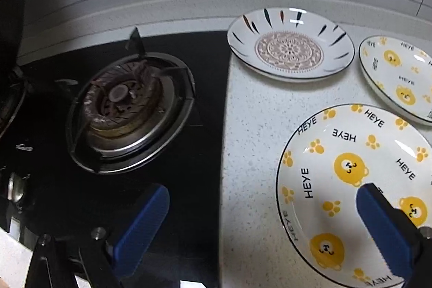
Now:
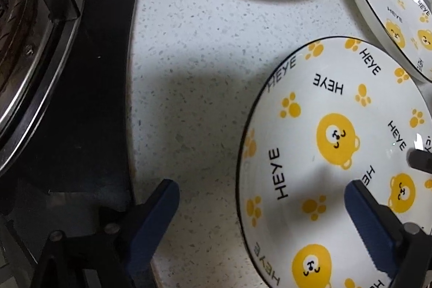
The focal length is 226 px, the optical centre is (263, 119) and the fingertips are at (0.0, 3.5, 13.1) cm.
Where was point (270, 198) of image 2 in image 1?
[300, 195]
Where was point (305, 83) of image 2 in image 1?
[326, 134]
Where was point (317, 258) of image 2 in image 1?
[332, 244]
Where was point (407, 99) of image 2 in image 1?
[410, 141]
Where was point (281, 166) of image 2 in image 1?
[309, 179]
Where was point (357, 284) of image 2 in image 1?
[365, 274]
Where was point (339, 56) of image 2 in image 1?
[348, 116]
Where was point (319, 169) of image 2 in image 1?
[335, 184]
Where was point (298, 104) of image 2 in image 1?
[322, 146]
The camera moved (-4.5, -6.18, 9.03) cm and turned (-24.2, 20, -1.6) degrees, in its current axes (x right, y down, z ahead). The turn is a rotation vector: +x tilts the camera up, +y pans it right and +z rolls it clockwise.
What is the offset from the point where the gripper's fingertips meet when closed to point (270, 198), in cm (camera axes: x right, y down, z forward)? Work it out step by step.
In image 1: (300, 195)
Lens distortion: small
Without the rotation = (300, 195) rotated by (24.2, -20, 1.6) degrees = (218, 96)
Shift in y = 96 - 198 = -102 px
Pixels from centre = 96 - 119 = -23 px
Depth = (focal length * move down - pixels from centre * move ahead) / shift = (226 * (-6.18) - (-23) * 9.03) / (-102) = (-1396.68 - (-207.69)) / (-102) = -1188.99 / (-102) = 11.7 cm
Right of the camera: about 0.4 cm
Down from the camera: about 4.3 cm
From the fingertips = (right, down, depth) - fingertips = (0.4, 4.3, 11.7) - (0.0, 3.5, 13.1) = (0.4, 0.8, -1.4) cm
Is that point where the fingertips would close? yes
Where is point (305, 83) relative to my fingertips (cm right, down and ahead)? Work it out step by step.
In image 1: (326, 134)
Lens distortion: small
Without the rotation = (326, 134) rotated by (24.2, -20, 1.6) degrees = (247, 36)
Shift in x = 247 - 305 = -58 px
Pixels from centre = 247 - 263 = -16 px
Depth = (focal length * move right - pixels from centre * move ahead) / shift = (226 * (-4.5) - (-16) * 9.03) / (-58) = (-1017 - (-144.48)) / (-58) = -872.52 / (-58) = 15.0 cm
Right of the camera = (x - centre x) * depth / focal length = (305 - 263) * 15.0 / 226 = 2.8 cm
Down from the camera = (y - centre y) * depth / focal length = (83 - 119) * 15.0 / 226 = -2.4 cm
From the fingertips = (right, down, depth) - fingertips = (2.8, -2.4, 15.0) - (0.0, 3.5, 13.1) = (2.8, -5.9, 1.9) cm
Is that point where the fingertips would close? no
